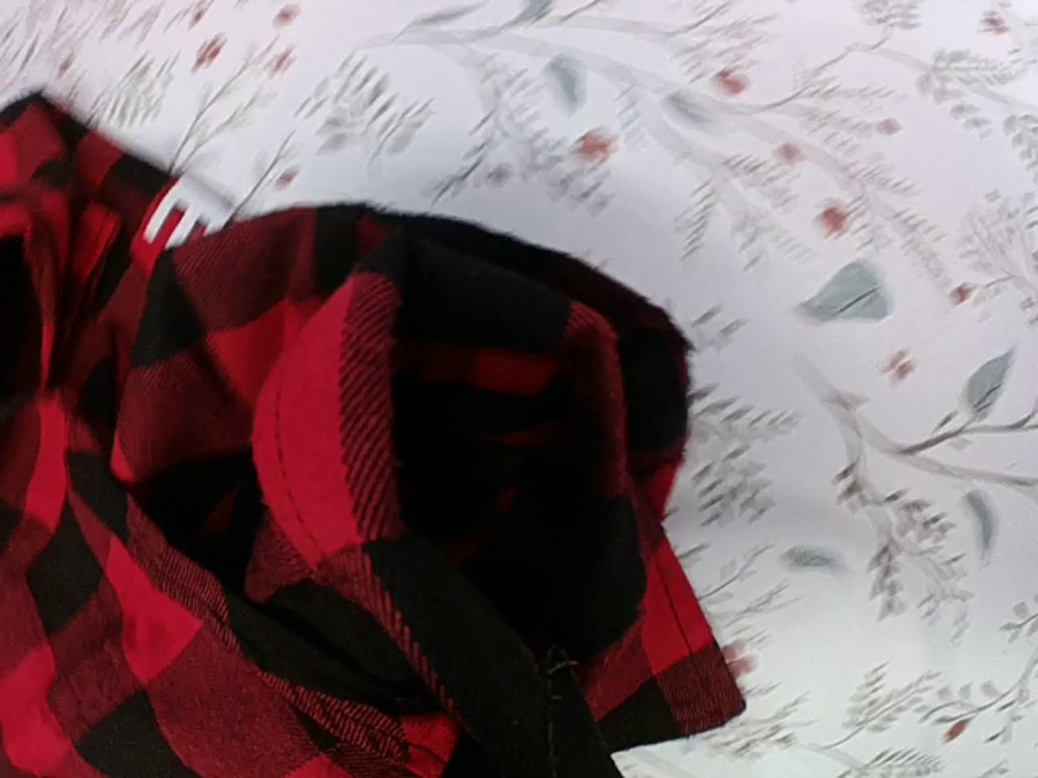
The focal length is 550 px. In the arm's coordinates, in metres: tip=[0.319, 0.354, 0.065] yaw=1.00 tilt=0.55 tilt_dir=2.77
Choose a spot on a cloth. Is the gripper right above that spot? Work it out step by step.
Cloth: at (341, 461)
Going straight down, the gripper lands at: (551, 591)
Gap right in the picture ≈ -0.024 m
Gap up in the picture ≈ 0.041 m
Picture right, in the arm's axes = (cos(yaw), sin(yaw)) = (cos(1.00), sin(1.00)) = (0.540, 0.841)
Picture up, in the arm's axes = (-sin(yaw), cos(yaw)) = (-0.841, 0.540)
Move = gap right × picture right + gap up × picture up = -0.024 × (0.540, 0.841) + 0.041 × (-0.841, 0.540) = (-0.047, 0.002) m
Goal = tip + move = (0.319, 0.354) + (-0.047, 0.002) = (0.272, 0.356) m
Distance to move = √((-0.047)² + 0.002²) = 0.047 m
Lined up (within 0.02 m)? 0.047 ≥ 0.02, so no
